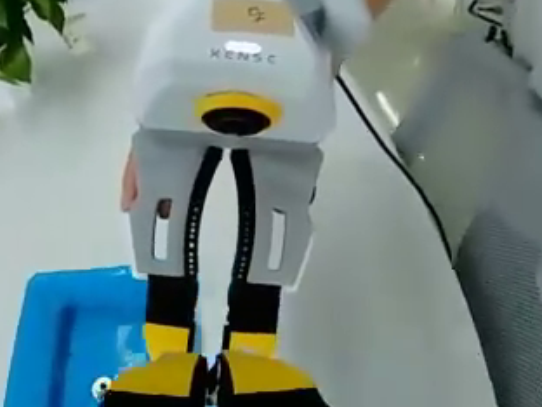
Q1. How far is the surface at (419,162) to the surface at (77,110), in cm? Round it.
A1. 52

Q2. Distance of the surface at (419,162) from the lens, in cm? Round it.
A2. 43

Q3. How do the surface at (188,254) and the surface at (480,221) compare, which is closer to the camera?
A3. surface at (188,254)

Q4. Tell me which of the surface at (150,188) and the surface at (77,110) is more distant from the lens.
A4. surface at (77,110)

